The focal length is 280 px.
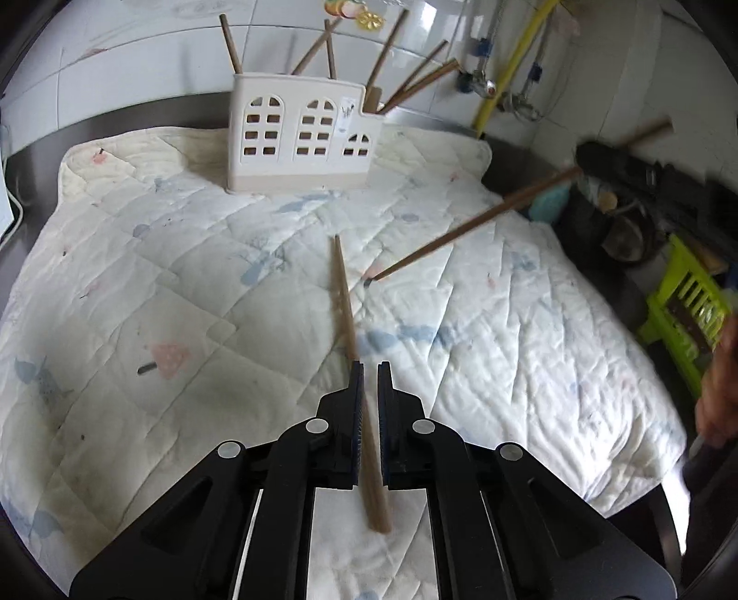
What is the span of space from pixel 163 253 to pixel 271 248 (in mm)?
101

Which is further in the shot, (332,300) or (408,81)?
(408,81)

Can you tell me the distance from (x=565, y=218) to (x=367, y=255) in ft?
1.524

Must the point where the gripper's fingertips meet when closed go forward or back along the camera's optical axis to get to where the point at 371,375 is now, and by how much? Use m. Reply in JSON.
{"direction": "forward", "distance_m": 0.040}

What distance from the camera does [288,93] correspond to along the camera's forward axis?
23.0 cm

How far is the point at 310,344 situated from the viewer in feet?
0.585

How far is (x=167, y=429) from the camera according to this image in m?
0.111

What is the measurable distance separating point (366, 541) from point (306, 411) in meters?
0.080

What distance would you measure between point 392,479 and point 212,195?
0.332m

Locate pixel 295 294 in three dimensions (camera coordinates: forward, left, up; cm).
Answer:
(20.5, 5.6, 0.3)

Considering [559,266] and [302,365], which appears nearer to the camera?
[302,365]

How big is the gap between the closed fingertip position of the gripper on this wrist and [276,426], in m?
0.061

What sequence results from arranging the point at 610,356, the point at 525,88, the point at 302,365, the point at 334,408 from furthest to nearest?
the point at 525,88 > the point at 610,356 > the point at 302,365 > the point at 334,408

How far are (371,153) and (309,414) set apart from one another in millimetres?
326

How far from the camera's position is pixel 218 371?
0.146 metres

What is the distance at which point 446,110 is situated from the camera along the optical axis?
439 millimetres

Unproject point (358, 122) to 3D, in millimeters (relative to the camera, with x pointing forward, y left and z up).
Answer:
(296, 17, 211)

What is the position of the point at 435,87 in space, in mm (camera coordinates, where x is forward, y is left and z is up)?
(397, -113, 376)

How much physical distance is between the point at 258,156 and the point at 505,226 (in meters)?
0.365

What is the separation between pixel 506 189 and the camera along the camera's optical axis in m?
0.611

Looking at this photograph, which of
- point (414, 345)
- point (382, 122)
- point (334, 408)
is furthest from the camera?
point (382, 122)

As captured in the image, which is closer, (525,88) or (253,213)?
(253,213)

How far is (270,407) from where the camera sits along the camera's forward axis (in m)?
0.142

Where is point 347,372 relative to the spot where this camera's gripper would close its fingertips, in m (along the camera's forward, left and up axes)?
(0.041, 0.015, -0.011)

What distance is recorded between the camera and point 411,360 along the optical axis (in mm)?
188

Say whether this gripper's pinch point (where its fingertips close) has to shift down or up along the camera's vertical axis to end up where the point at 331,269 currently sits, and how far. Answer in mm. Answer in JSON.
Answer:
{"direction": "up", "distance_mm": 58}

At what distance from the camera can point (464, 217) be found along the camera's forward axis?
38.7 cm
